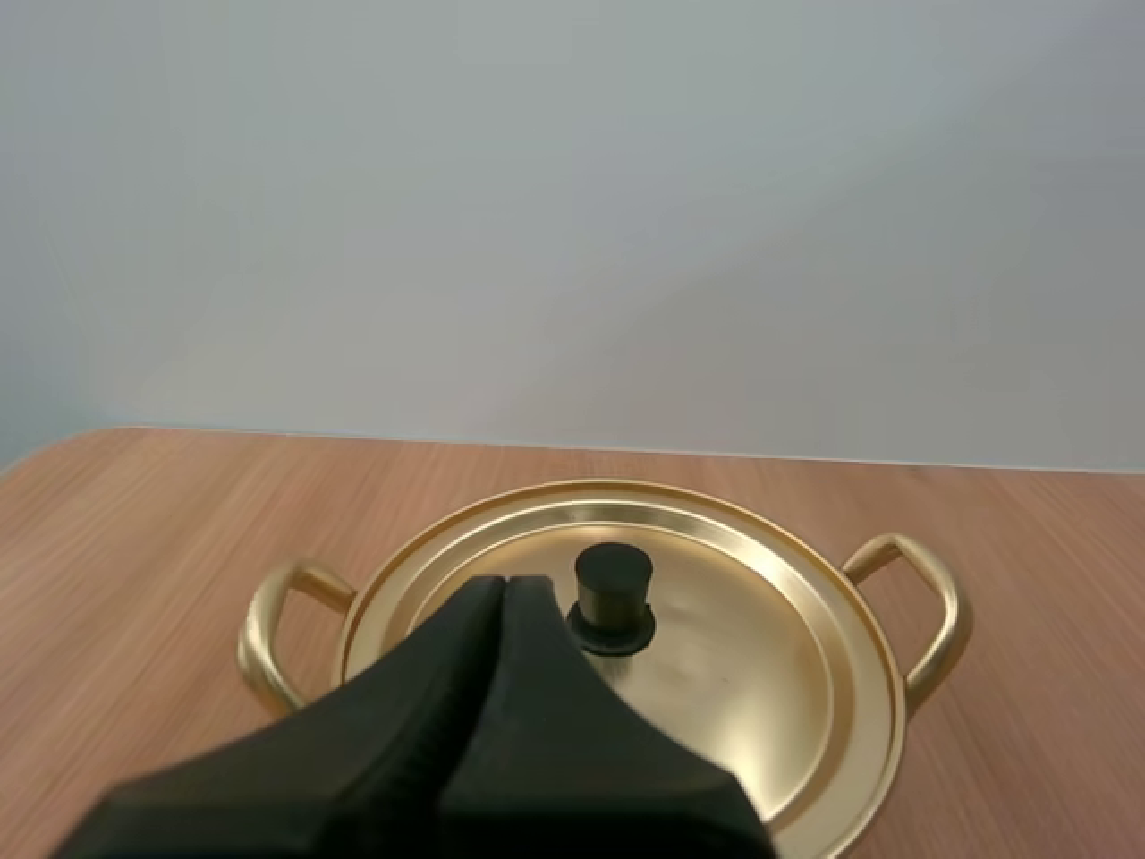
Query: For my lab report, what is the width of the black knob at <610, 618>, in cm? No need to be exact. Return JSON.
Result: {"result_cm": 2}
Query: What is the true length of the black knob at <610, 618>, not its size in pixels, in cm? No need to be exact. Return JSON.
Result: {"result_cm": 3}
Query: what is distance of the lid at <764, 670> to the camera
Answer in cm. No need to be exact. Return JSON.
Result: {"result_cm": 21}
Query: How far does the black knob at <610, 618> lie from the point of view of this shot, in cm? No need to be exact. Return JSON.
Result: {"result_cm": 20}
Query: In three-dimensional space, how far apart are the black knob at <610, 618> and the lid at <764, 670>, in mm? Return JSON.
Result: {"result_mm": 50}
